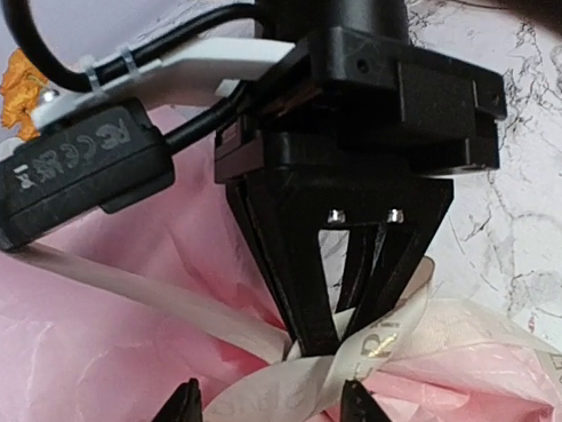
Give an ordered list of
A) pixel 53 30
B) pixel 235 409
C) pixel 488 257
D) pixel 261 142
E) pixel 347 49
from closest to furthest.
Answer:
pixel 347 49 → pixel 261 142 → pixel 235 409 → pixel 488 257 → pixel 53 30

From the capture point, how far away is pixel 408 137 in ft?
0.295

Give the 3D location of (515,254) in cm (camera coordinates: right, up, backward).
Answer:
(14.0, -2.7, -20.1)

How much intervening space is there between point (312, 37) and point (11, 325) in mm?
179

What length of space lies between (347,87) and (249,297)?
0.411 feet

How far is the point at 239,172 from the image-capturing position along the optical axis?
0.117 metres

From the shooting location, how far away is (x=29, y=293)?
154mm

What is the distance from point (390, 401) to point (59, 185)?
0.407 feet

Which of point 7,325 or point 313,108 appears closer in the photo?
point 313,108

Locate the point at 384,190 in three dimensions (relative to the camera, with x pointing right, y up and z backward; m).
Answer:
(0.030, 0.006, -0.109)

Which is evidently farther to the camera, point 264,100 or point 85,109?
point 264,100

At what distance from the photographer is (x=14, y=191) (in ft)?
0.255

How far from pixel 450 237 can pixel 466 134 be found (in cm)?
14.8

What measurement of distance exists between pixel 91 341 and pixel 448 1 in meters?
0.460

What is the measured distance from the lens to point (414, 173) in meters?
0.113

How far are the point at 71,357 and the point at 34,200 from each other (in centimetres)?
11.4

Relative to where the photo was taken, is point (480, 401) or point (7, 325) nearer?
point (480, 401)

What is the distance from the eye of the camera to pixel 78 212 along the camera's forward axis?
0.084 m

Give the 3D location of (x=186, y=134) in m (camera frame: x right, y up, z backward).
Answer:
(-0.027, 0.022, -0.105)

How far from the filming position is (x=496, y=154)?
0.323ft

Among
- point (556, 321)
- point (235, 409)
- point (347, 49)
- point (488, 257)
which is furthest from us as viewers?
point (488, 257)

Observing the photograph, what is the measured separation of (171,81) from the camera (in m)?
0.097

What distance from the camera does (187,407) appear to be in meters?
0.081
